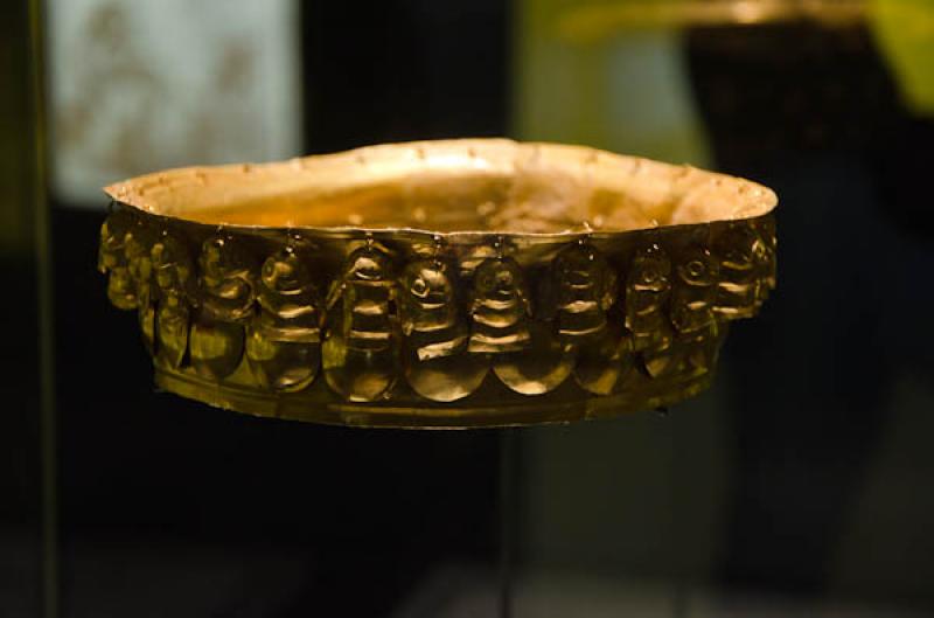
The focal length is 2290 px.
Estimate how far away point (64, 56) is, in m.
0.972
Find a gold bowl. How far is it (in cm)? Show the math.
Pixel: (440, 279)
Edges: (109, 284), (772, 279)
Apparent size = √((772 − 109)² + (284 − 279)²) = 663 px
Real size ≈ 19.5 cm
Depth = focal length × real size ÷ apparent size = 2290 × 19.5 ÷ 663 = 67.4 cm
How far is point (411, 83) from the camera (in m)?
0.965
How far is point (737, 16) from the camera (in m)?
0.953
